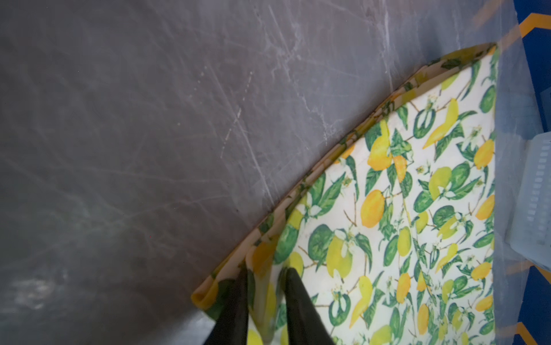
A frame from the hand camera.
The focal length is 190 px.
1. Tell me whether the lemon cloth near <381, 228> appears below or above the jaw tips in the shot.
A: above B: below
A: above
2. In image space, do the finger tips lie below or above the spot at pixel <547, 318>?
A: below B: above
B: above
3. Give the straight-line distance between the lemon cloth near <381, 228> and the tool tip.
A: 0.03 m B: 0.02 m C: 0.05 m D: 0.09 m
D: 0.09 m
